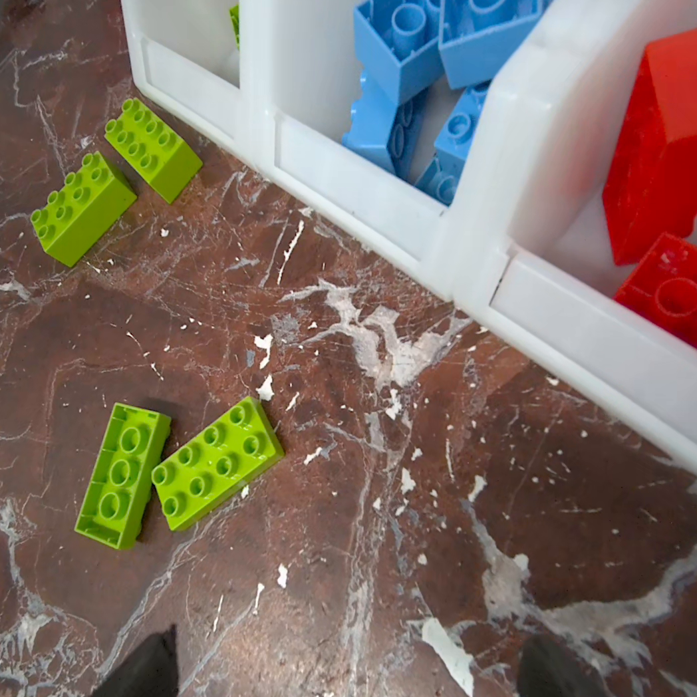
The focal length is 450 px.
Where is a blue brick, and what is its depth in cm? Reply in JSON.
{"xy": [395, 22], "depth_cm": 17.4}
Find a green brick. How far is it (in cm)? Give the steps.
Position in the image: (209, 469)
Endpoints: (163, 504), (269, 423)
Apparent span = √((269 - 163)² + (504 - 423)²) = 133 px
Physical span ≈ 6.2 cm
Distance from the camera = focal length × physical span / apparent span = 450 × 6.2 / 133 = 21.0 cm
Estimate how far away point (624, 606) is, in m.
0.153
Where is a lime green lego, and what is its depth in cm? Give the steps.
Position in the image: (151, 147)
Endpoints: (133, 168), (170, 129)
Apparent span = √((170 - 133)² + (168 - 129)²) = 54 px
Physical span ≈ 3.0 cm
Distance from the camera = focal length × physical span / apparent span = 450 × 3.0 / 54 = 25.0 cm
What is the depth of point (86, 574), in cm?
23.6
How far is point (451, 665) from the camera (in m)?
0.166
